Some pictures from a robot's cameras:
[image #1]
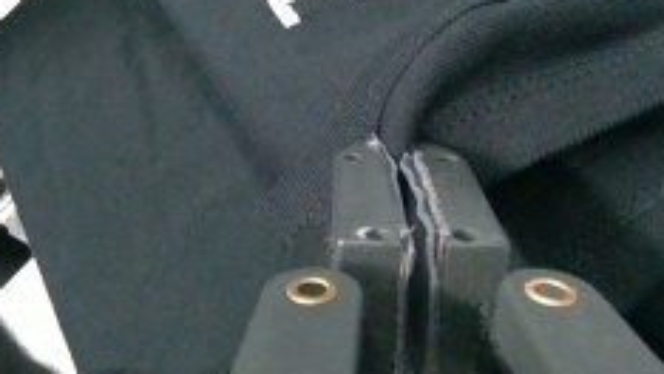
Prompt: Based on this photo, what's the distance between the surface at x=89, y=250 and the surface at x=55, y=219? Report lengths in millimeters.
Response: 25 millimeters

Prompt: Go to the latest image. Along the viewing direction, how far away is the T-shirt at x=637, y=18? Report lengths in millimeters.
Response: 105 millimeters

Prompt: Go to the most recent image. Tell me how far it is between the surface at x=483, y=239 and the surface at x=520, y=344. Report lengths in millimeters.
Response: 16 millimeters

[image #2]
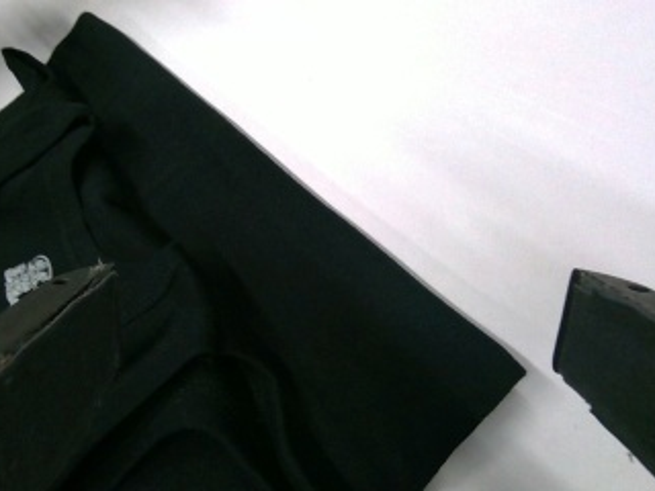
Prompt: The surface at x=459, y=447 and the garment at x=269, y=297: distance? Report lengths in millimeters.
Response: 89 millimeters

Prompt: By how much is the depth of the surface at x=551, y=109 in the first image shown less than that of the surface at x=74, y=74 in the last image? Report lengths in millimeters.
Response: 192 millimeters

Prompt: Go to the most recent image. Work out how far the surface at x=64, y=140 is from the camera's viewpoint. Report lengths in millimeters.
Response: 219 millimeters

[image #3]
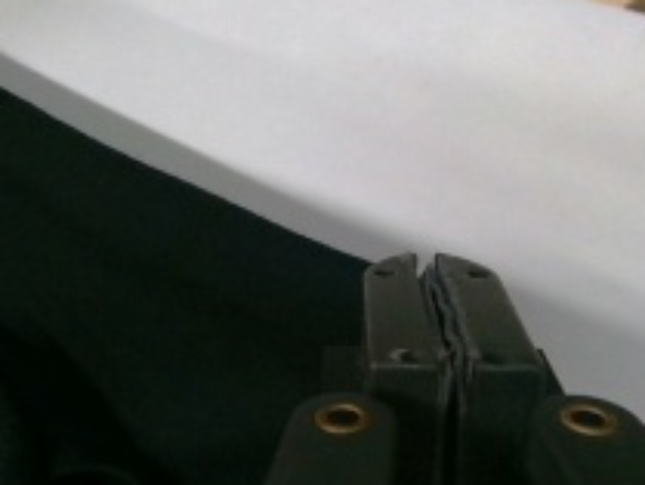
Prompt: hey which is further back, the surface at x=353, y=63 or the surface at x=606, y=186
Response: the surface at x=353, y=63

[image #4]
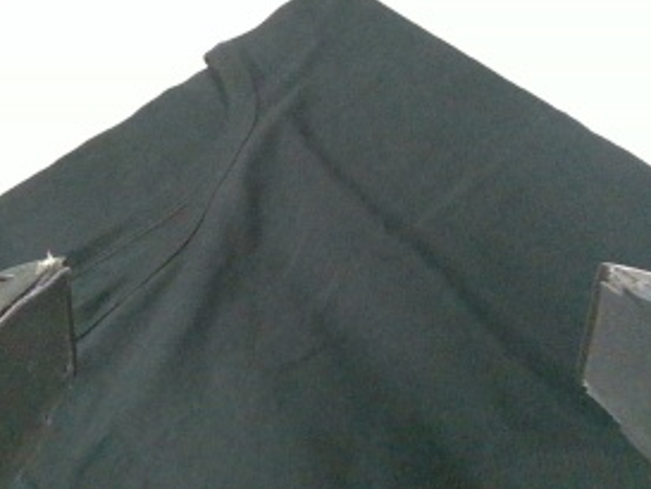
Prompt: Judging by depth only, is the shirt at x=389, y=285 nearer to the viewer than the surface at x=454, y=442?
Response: nope

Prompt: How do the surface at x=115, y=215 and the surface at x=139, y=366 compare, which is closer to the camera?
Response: the surface at x=139, y=366

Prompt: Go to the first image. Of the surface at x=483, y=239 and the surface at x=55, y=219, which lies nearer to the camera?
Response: the surface at x=483, y=239

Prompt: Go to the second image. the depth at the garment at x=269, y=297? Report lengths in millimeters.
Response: 187 millimeters

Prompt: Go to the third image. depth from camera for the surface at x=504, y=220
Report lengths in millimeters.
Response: 205 millimeters

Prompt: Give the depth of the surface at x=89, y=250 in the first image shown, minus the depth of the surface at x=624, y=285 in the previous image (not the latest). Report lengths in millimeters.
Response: 31 millimeters

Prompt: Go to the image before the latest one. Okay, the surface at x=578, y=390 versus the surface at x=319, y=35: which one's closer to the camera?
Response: the surface at x=578, y=390

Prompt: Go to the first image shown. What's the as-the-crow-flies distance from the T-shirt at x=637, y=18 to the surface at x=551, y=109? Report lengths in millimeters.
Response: 22 millimeters

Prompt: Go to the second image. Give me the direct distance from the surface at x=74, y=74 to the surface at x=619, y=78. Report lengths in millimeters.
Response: 322 millimeters

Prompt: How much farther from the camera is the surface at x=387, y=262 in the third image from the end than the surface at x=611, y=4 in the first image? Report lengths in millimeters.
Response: 79 millimeters

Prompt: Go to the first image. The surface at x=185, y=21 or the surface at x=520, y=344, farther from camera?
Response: the surface at x=185, y=21

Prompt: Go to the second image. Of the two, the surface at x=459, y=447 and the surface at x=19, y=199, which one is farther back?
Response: the surface at x=19, y=199

